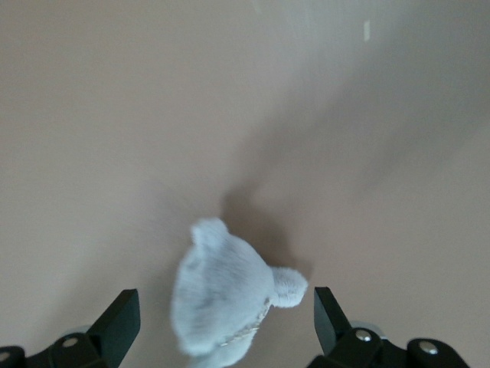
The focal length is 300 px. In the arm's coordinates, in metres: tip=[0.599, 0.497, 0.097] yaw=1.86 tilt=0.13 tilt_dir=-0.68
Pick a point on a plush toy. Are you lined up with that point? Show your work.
Plush toy: pixel (227, 289)
Where the gripper would land: (237, 258)
Gap right in the image ≈ -0.005 m
Gap up in the image ≈ -0.017 m
Image right, in the arm's axes = (cos(yaw), sin(yaw)) = (cos(1.86), sin(1.86)) = (-0.285, 0.958)
Image up, in the arm's axes = (-sin(yaw), cos(yaw)) = (-0.958, -0.285)
Move = gap right * image right + gap up * image up = -0.005 * (-0.285, 0.958) + (-0.017) * (-0.958, -0.285) = (0.018, 0.000) m
Goal = tip + move = (0.599, 0.497) + (0.018, 0.000) = (0.617, 0.497) m
Length of the move = sqrt(0.018^2 + 0.000^2) = 0.018 m
Lined up (within 0.02 m)? 0.018 < 0.02, so yes
